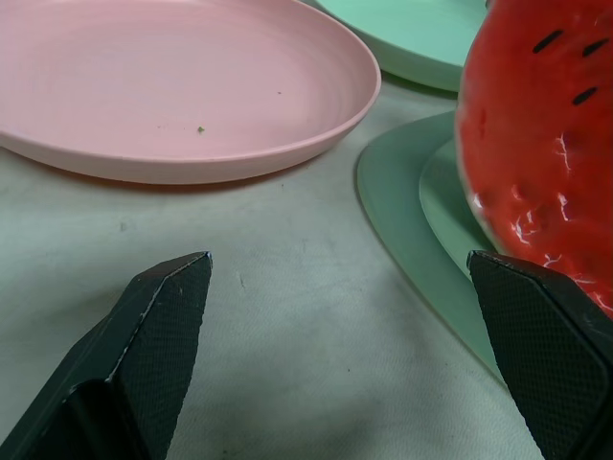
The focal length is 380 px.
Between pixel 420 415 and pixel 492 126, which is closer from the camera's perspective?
pixel 420 415

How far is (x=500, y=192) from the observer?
0.128 meters

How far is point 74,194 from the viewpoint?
0.138 meters

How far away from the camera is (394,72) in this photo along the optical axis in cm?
23.1

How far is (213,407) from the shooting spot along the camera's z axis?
0.322 feet

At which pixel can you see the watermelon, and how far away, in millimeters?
(546,144), 116 millimeters

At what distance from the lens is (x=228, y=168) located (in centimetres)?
13.2

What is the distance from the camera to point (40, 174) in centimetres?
14.0

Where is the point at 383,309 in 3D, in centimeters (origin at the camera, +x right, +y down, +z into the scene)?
(2.6, 2.6, 12.7)

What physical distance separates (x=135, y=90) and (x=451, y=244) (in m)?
0.163

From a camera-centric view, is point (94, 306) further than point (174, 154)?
No

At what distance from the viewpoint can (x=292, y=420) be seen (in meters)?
0.100

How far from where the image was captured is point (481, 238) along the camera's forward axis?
0.481ft

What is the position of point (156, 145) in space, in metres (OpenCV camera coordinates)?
(-0.063, -0.036, 0.158)

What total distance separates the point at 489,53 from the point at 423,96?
11.5cm

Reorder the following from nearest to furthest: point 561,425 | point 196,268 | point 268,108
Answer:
1. point 561,425
2. point 196,268
3. point 268,108

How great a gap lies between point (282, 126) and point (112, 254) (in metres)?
0.097

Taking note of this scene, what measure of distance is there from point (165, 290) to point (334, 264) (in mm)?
72
